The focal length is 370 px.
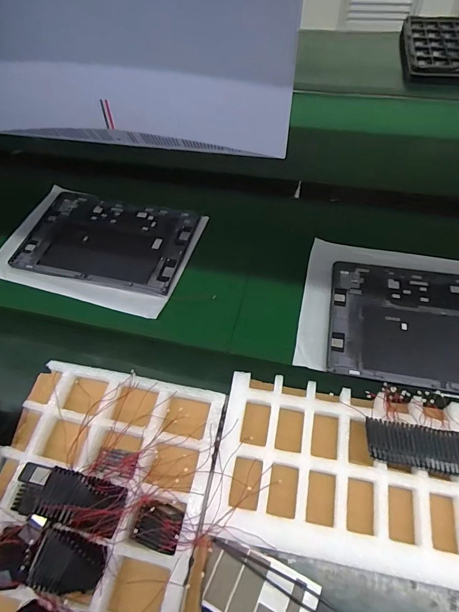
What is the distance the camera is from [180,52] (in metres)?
0.55

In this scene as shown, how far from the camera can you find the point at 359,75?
1.87 m

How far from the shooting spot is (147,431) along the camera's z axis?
37.0 centimetres

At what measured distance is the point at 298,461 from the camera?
355mm

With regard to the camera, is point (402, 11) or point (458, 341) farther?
point (402, 11)

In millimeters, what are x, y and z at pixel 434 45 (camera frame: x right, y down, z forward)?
(463, -587, 839)

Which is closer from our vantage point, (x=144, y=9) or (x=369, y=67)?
(x=144, y=9)

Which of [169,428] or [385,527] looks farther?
[169,428]

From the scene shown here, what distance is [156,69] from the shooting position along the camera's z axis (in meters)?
0.59

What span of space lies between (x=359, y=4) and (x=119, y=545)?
252.1 centimetres

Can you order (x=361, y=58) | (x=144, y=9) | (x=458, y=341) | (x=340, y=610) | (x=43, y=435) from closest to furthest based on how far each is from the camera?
(x=340, y=610), (x=43, y=435), (x=458, y=341), (x=144, y=9), (x=361, y=58)

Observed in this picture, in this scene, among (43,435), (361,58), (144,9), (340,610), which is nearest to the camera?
(340,610)

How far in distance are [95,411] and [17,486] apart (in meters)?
0.10

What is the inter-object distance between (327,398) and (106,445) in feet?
0.74

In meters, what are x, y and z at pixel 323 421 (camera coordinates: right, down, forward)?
(0.095, 0.117, 0.379)

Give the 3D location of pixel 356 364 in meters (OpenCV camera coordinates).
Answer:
(0.148, 0.068, 0.434)

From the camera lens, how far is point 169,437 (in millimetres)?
358

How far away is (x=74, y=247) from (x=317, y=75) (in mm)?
1846

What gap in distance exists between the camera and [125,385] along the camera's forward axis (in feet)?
1.29

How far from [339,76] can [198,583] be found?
216.4 centimetres

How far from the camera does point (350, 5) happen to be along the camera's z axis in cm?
194.6

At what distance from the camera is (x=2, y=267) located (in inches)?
21.78

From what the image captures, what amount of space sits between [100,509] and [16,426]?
0.493 feet
